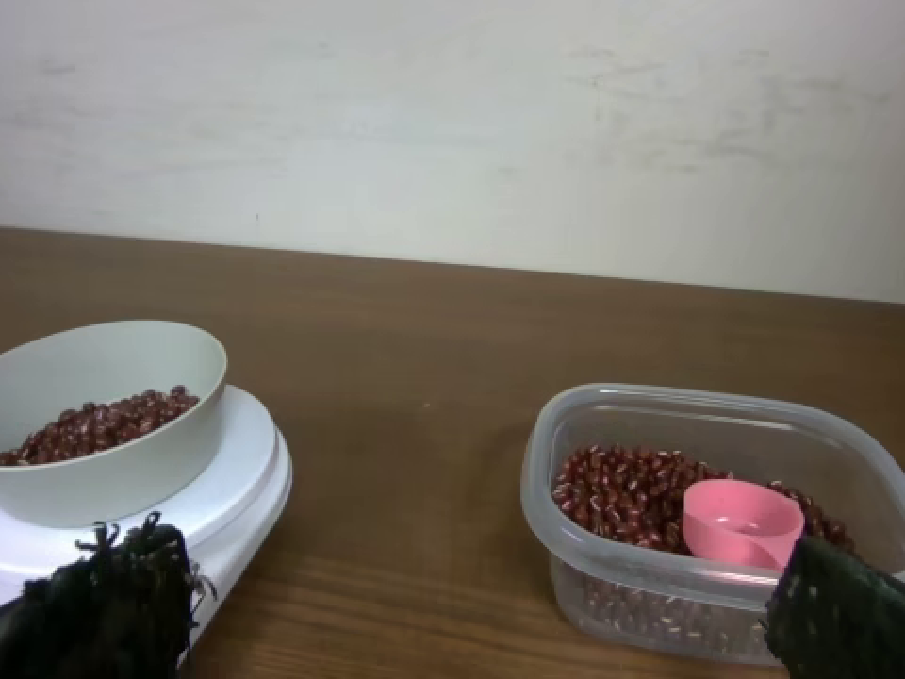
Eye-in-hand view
[request] Determine how far the end effector tips are from the white bowl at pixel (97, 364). Use cm.
[reply] 32.0
[request] Determine how far the end effector tips are from the pink scoop. Use cm.
[reply] 19.9
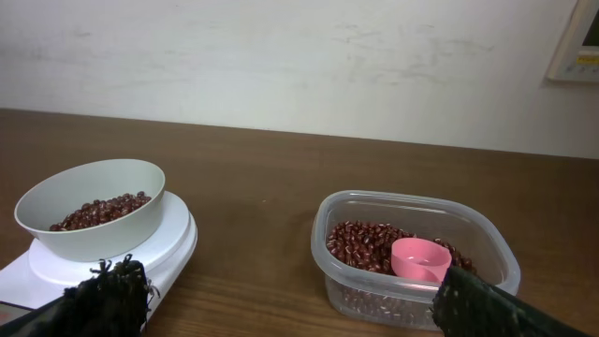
[request] Determine how far the end effector tips are from the pink scoop. Use cm.
[reply] 19.9
[request] Determine how far the end effector tips are from the white bowl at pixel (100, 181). Use cm.
[reply] 32.0
